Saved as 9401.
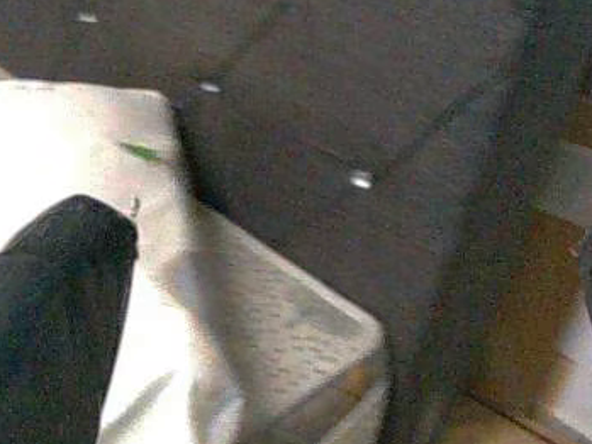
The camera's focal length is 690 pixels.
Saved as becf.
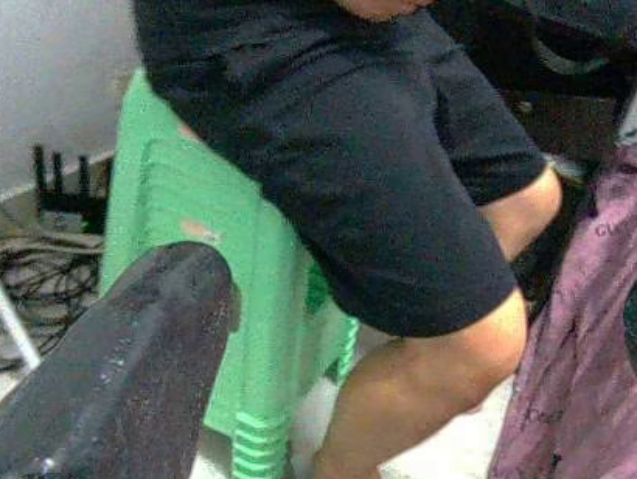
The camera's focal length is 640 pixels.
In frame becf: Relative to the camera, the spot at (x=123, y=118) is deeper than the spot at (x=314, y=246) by 11.0 cm.
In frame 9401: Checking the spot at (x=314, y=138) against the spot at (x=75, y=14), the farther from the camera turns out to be the spot at (x=75, y=14).
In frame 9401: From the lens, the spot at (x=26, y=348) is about 6.6 cm away.
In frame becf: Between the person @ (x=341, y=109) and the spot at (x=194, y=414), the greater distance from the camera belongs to the person @ (x=341, y=109).
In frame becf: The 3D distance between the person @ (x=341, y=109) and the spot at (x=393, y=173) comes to 7.1 cm.
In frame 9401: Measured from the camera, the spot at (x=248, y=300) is 77.7 cm away.
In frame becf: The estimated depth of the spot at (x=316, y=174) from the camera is 54.9 cm.
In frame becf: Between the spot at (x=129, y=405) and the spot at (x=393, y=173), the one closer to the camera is the spot at (x=129, y=405).
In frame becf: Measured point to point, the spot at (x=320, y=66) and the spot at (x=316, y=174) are 9.3 cm apart.
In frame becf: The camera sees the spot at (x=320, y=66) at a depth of 54.3 cm.
